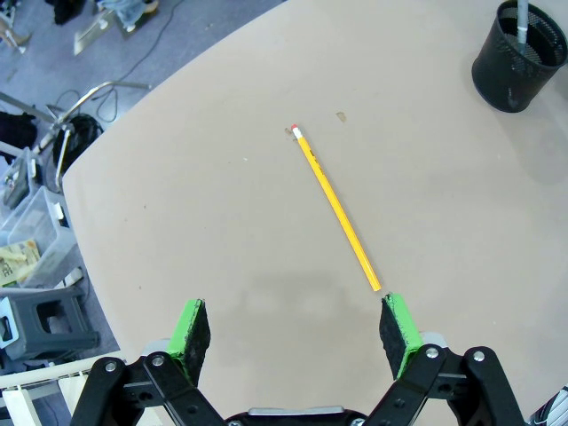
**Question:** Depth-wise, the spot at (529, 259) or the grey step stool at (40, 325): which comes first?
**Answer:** the spot at (529, 259)

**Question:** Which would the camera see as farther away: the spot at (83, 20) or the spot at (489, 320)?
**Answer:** the spot at (83, 20)

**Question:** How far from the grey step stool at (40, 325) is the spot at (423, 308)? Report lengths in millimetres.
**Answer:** 1520 millimetres

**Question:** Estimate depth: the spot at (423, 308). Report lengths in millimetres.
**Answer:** 278 millimetres

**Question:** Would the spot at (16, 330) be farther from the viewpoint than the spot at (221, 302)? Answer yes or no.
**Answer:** yes

